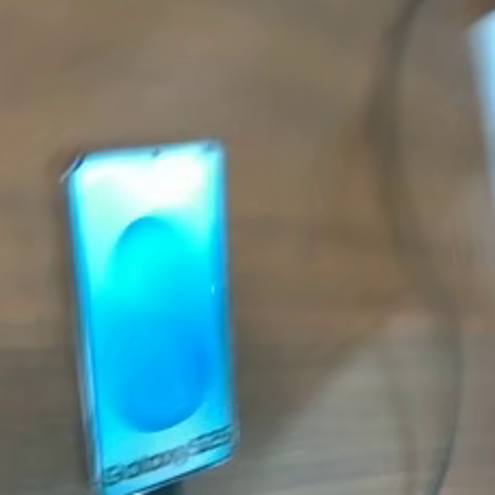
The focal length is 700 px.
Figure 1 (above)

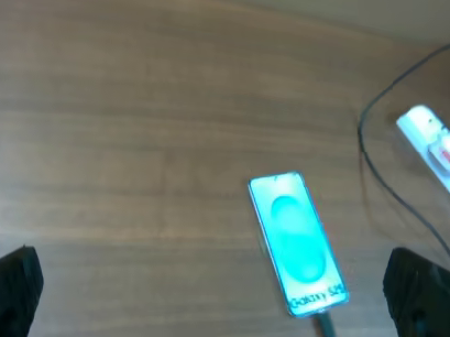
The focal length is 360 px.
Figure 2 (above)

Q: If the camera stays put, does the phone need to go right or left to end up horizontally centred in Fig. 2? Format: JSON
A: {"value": "left"}
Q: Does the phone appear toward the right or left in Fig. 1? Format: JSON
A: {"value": "left"}
